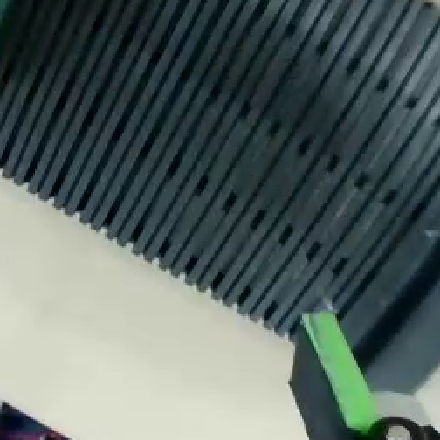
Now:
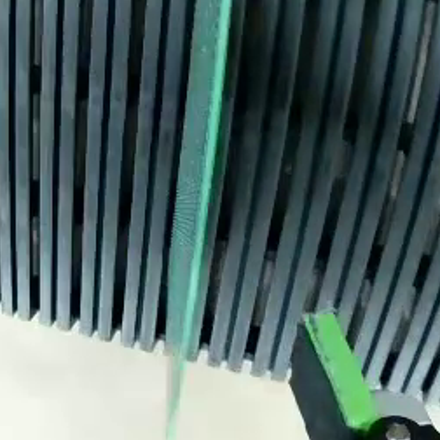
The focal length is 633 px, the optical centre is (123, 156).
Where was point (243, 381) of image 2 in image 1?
[2, 194]
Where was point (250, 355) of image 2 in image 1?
[8, 169]
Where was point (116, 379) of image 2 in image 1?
out of view
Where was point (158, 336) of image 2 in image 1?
out of view
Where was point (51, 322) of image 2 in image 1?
out of view
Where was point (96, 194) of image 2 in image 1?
out of view
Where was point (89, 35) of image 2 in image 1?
out of view
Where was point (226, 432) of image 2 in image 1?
out of view
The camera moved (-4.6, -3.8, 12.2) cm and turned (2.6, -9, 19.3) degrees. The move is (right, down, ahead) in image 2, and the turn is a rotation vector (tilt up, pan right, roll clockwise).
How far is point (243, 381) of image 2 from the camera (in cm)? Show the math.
In image 1: (2, 194)
Lens distortion: too large to triangulate
Depth: about 23.0 cm
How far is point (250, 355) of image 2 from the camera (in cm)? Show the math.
In image 1: (8, 169)
Lens distortion: too large to triangulate
Depth: about 21.4 cm
